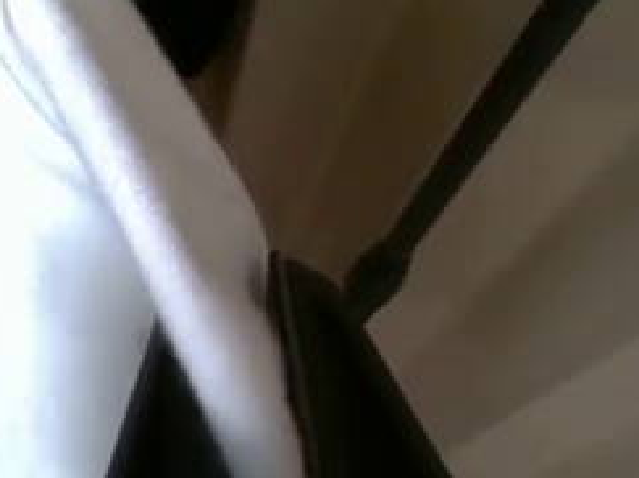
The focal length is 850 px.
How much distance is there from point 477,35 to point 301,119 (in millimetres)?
217

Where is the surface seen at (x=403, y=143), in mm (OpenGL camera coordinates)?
(68, 80, -757)

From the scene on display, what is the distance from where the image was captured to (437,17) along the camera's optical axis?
0.649 m

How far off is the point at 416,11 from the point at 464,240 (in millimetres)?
216

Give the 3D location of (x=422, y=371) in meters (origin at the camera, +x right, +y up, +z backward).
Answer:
(0.111, -0.149, -0.973)

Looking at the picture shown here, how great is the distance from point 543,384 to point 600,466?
0.382 feet

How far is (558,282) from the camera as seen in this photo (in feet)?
2.461

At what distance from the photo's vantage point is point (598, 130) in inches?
24.42

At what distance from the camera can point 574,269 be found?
28.74 inches

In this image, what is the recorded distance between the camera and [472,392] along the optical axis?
944 mm

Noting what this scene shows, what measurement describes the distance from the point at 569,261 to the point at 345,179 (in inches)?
8.77

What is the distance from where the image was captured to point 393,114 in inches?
29.30

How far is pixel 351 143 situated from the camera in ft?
2.615

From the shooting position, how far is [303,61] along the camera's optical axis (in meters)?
0.750

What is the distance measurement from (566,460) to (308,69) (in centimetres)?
49.7

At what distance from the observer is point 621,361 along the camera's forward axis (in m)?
0.774

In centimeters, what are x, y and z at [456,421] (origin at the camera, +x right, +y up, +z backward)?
(15.4, -21.2, -100.4)
